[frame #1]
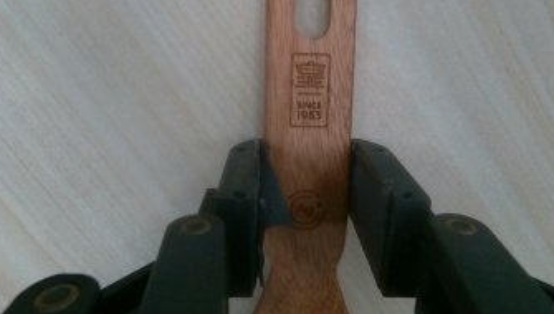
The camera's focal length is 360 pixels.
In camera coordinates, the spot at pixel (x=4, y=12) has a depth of 10.2 centimeters.
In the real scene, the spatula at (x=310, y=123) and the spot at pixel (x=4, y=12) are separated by 9.5 centimeters, point to point.
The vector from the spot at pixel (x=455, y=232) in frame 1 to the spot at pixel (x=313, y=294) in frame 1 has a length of 4.0 centimeters.
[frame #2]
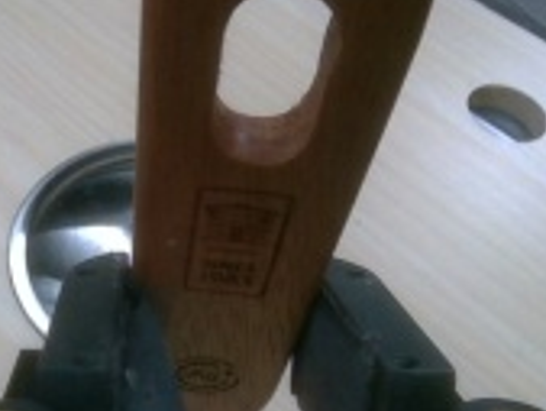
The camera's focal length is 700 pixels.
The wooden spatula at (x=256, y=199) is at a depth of 8.4 centimeters.
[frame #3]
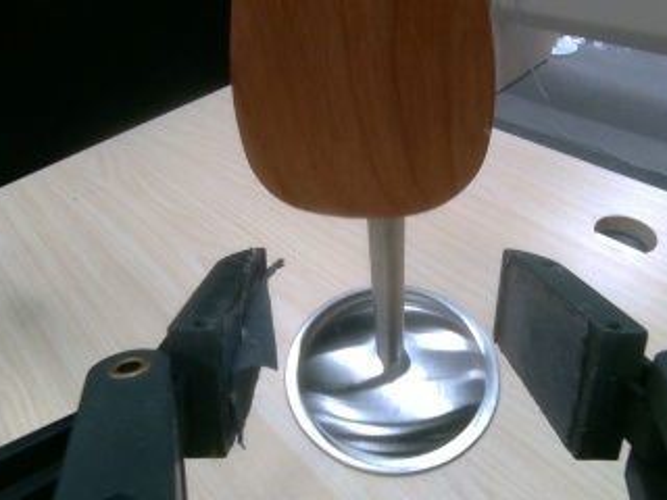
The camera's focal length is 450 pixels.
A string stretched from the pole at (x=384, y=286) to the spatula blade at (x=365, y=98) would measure 14.9 centimeters.
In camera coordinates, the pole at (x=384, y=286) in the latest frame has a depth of 26.1 centimeters.
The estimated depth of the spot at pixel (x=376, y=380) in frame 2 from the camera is 7.7 centimeters.
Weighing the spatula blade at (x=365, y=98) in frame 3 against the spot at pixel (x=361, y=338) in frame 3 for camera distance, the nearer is the spatula blade at (x=365, y=98) in frame 3.
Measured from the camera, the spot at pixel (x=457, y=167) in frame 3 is 14.1 centimeters away.
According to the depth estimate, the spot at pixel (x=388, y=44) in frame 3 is 12.0 centimeters from the camera.
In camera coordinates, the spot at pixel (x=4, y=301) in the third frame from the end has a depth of 11.9 centimeters.
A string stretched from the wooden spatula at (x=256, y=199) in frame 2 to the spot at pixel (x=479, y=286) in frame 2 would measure 32.2 centimeters.
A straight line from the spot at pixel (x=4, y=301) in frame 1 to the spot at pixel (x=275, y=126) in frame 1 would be 11.0 centimeters long.
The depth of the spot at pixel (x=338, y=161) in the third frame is 14.2 centimeters.
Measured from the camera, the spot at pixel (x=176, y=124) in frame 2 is 7.7 centimeters away.
